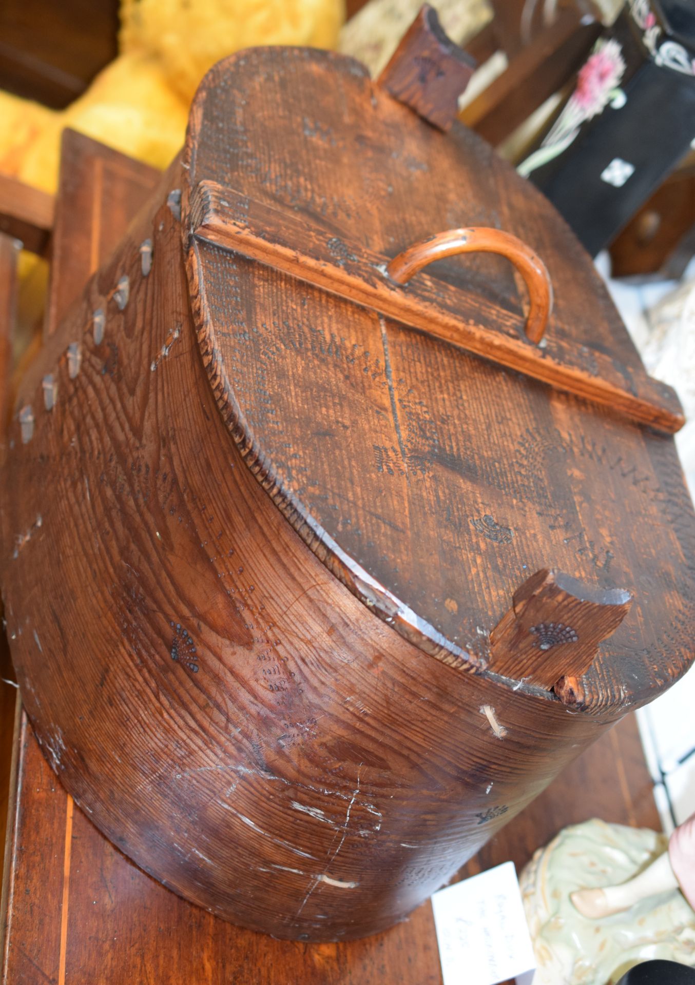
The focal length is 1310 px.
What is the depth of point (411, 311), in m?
0.615
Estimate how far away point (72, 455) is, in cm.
64.0
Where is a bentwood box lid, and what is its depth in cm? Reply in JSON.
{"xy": [425, 369], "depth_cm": 60.3}
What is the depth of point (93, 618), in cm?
59.7
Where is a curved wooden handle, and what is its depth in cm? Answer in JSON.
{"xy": [485, 245], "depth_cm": 58.7}
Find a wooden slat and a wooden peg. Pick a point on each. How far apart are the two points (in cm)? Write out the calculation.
Wooden slat: pixel (424, 302), depth ~ 61.8 cm
Wooden peg: pixel (554, 628), depth ~ 49.9 cm
Offset in the image plane ~ 14.8 cm
Depth offset = 61.8 - 49.9 = 11.9 cm
Total distance = sqrt(offset in the image plane**2 + depth offset**2) = sqrt(14.8**2 + 11.9**2) = 19.0 cm
